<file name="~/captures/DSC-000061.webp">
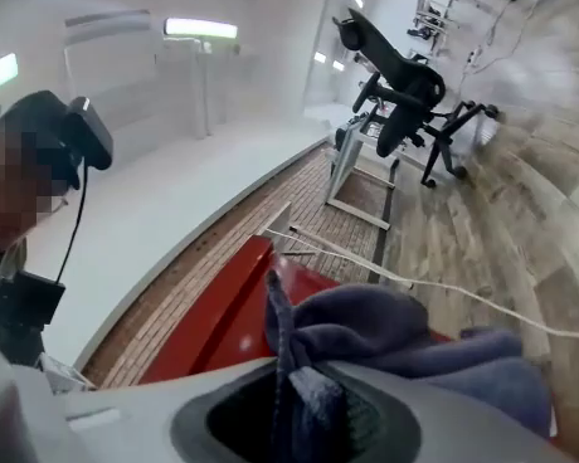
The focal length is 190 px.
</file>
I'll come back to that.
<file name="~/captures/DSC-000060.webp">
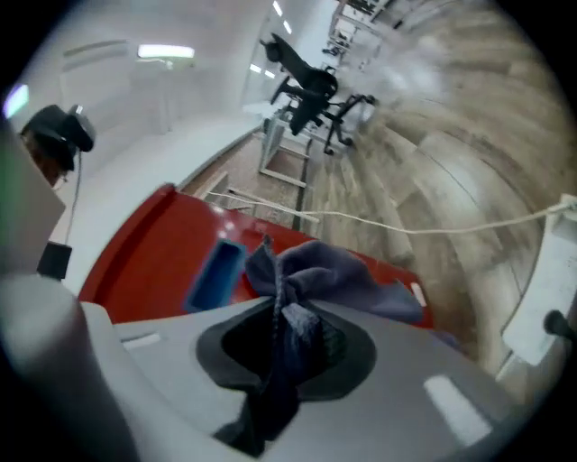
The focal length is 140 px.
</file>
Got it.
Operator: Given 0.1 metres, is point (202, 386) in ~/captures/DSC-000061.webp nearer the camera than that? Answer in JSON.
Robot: {"answer": true}
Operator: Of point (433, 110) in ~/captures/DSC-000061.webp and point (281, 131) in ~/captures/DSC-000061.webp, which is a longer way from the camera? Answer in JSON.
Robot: {"answer": "point (281, 131) in ~/captures/DSC-000061.webp"}
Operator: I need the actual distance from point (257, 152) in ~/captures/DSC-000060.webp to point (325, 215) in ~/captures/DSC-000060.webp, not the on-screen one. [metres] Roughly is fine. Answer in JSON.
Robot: {"answer_m": 2.1}
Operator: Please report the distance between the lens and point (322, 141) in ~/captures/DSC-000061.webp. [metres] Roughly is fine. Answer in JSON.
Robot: {"answer_m": 3.4}
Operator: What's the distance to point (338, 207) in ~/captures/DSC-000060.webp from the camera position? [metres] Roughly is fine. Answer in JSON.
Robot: {"answer_m": 0.8}
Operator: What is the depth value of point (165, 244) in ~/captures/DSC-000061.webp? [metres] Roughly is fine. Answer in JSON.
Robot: {"answer_m": 1.2}
